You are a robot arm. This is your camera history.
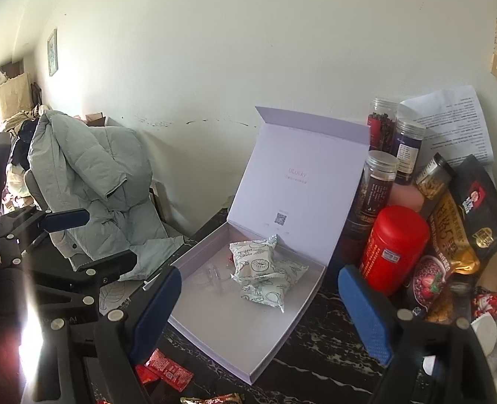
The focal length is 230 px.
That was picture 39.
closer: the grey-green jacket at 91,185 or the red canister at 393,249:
red canister
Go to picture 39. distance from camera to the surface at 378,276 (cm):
33
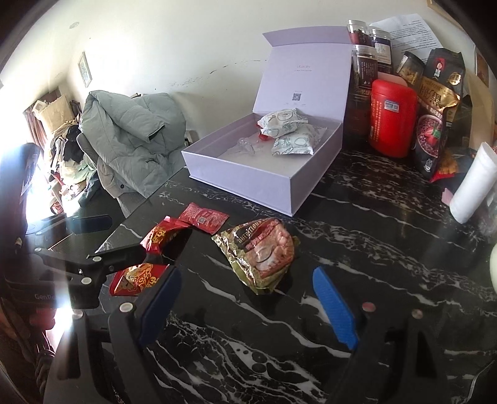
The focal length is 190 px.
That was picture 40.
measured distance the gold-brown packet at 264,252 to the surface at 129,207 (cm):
76
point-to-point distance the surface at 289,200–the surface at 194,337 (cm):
19
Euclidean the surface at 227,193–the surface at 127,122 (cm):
68
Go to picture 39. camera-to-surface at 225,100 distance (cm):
59
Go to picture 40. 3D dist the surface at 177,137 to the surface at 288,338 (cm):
94
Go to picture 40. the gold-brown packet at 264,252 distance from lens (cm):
17
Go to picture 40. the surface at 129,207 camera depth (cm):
72
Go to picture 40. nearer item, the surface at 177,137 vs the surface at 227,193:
surface at 227,193
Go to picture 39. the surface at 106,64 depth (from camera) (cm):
77
